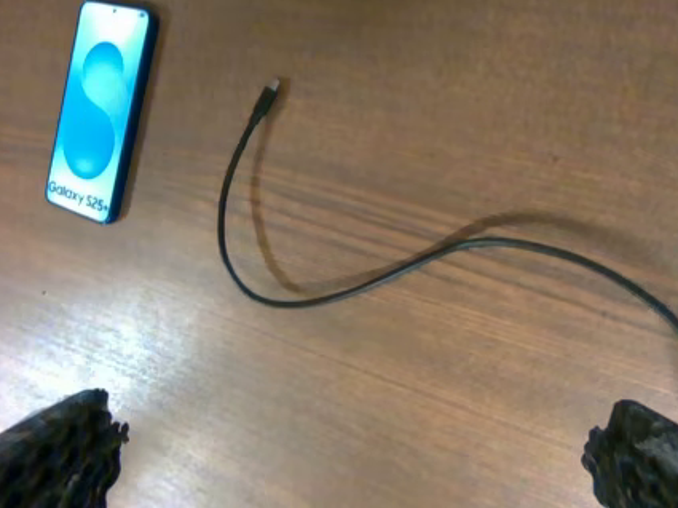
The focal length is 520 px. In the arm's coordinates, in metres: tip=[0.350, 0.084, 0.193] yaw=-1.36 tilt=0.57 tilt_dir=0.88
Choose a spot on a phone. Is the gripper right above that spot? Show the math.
Phone: pixel (117, 26)
Where the gripper would land: (501, 300)
Offset right in the image: about -0.274 m
Offset up in the image: about 0.186 m
Image right, in the arm's axes = (cos(yaw), sin(yaw)) = (cos(-1.36), sin(-1.36)) = (0.209, -0.978)
Image up, in the arm's axes = (-sin(yaw), cos(yaw)) = (0.978, 0.209)
Move = offset right * image right + offset up * image up = -0.274 * (0.209, -0.978) + 0.186 * (0.978, 0.209) = (0.125, 0.307) m
Target = tip + move = (0.350, 0.084) + (0.125, 0.307) = (0.475, 0.391) m
Distance to move = sqrt(0.125^2 + 0.307^2) = 0.331 m
Lined up (within 0.02 m)? 0.331 >= 0.02, so no
